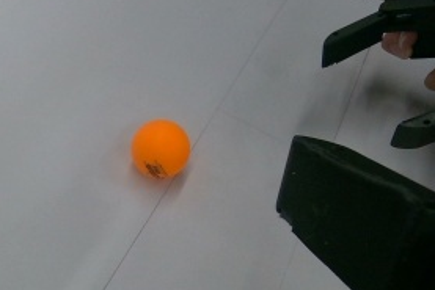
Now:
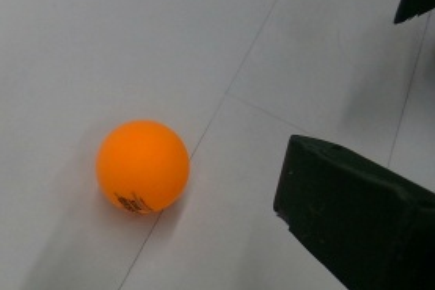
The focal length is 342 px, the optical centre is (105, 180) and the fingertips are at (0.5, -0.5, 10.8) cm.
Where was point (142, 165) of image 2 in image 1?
[162, 143]
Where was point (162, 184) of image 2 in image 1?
[173, 157]
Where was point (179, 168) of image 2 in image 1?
[184, 148]
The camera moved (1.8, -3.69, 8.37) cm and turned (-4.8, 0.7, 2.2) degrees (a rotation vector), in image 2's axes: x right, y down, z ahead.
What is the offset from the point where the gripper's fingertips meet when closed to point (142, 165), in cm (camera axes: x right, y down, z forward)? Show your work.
Match in image 1: (162, 143)
Lens distortion: small
Corrected for the turn = (162, 143) rotated by (4.8, -0.7, -2.2) degrees = (156, 112)
Parallax in y = 112 - 165 = -53 px
Pixels from centre = 112 - 180 = -68 px
Depth = (focal length · move down - pixels from centre · move ahead) / parallax = (342 · (-3.69) - (-68) · 8.37) / (-53) = (-1261.98 - (-569.16)) / (-53) = -692.82 / (-53) = 13.1 cm
Right of the camera = (x - centre x) · depth / focal length = (142 - 105) · 13.1 / 342 = 1.4 cm
Down from the camera = (y - centre y) · depth / focal length = (165 - 180) · 13.1 / 342 = -0.6 cm
Offset = (right, down, depth) - fingertips = (1.4, -0.6, 13.1) - (0.5, -0.5, 10.8) = (0.9, -0.1, 2.3) cm
Between the fingers? no
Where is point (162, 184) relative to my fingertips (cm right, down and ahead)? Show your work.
Match in image 1: (173, 157)
Lens distortion: small
Corrected for the turn = (173, 157) rotated by (4.8, -0.7, -2.2) degrees = (168, 126)
Parallax in y = 126 - 184 = -58 px
Pixels from centre = 126 - 180 = -54 px
Depth = (focal length · move down - pixels from centre · move ahead) / parallax = (342 · (-3.69) - (-54) · 8.37) / (-58) = (-1261.98 - (-451.98)) / (-58) = -810 / (-58) = 14.0 cm
Right of the camera = (x - centre x) · depth / focal length = (162 - 105) · 14.0 / 342 = 2.3 cm
Down from the camera = (y - centre y) · depth / focal length = (184 - 180) · 14.0 / 342 = 0.2 cm
Offset = (right, down, depth) - fingertips = (2.3, 0.2, 14.0) - (0.5, -0.5, 10.8) = (1.8, 0.7, 3.2) cm
Between the fingers? no
